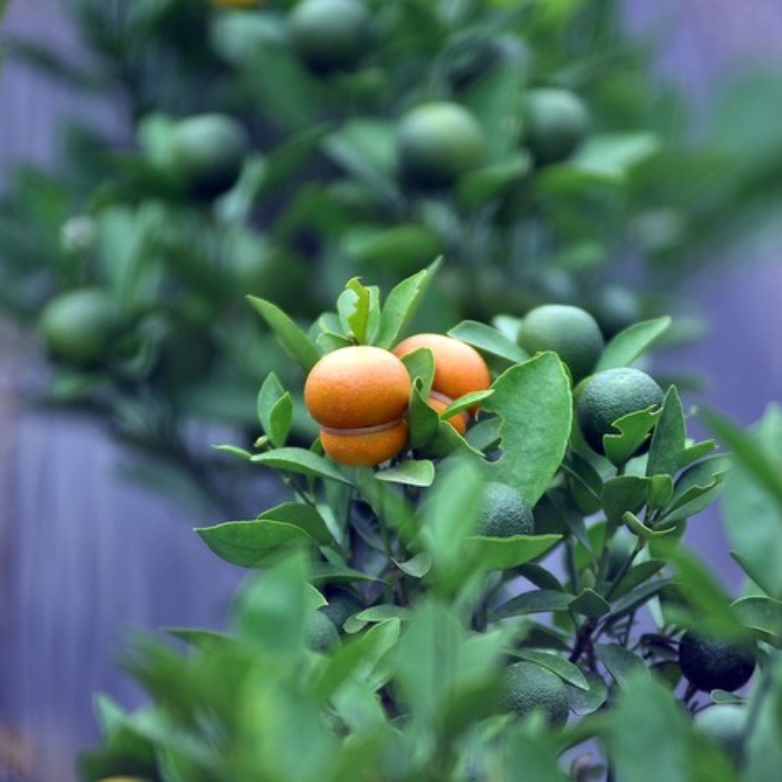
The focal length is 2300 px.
lens-to-pixel (x=642, y=571) distance (cm) = 82.2
the pointed green leaf at pixel (x=532, y=424) camera distance (cm) = 80.0
Distance (the pointed green leaf at pixel (x=532, y=424), the pair of orange fruit at pixel (x=385, y=395)) (cm) = 5.7
Euclidean pixel (x=307, y=530)–pixel (x=642, y=571) (cm) = 12.0
pixel (x=508, y=510) / pixel (x=726, y=477) distance (cm) = 7.7
